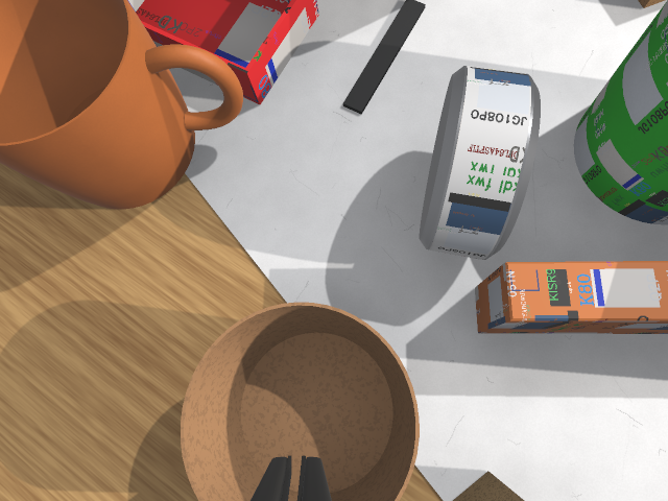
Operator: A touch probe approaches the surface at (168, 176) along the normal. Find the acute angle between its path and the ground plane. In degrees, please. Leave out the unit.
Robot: 8
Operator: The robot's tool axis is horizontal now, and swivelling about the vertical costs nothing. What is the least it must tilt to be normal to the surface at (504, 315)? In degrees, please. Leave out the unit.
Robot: 0
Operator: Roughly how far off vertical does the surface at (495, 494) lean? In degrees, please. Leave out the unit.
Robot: 0
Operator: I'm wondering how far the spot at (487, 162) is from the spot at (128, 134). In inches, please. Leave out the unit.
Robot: 6.2
